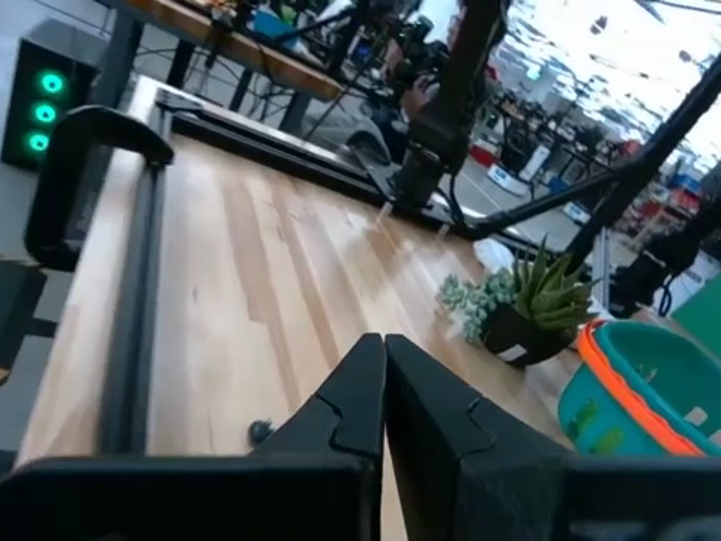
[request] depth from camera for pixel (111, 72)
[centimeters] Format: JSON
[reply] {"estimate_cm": 143.1}
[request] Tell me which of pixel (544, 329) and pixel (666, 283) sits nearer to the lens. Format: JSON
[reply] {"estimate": "pixel (544, 329)"}
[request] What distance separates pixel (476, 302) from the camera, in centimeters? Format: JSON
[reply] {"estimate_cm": 47.4}
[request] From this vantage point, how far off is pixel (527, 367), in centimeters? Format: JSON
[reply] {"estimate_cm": 50.6}
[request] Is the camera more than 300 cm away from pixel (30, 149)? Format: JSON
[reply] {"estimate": false}
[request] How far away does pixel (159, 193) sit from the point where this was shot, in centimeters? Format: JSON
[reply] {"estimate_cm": 40.1}
